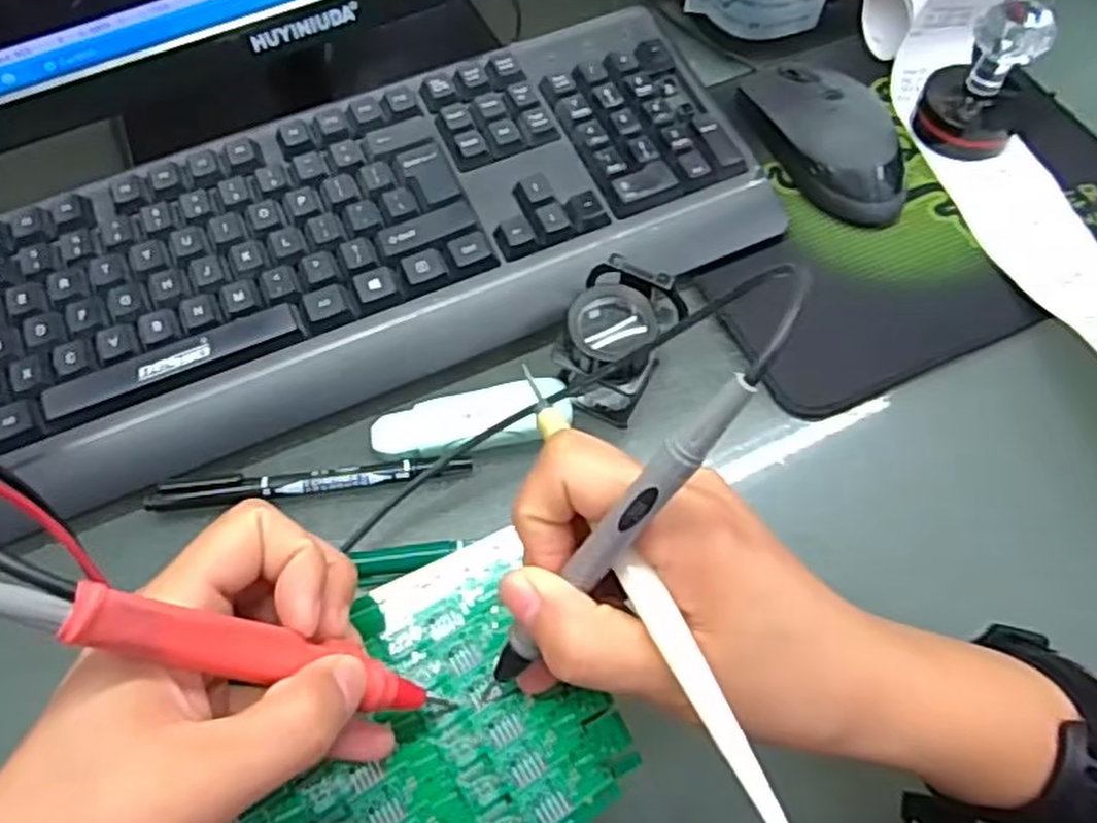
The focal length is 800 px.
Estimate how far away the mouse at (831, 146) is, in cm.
42.9
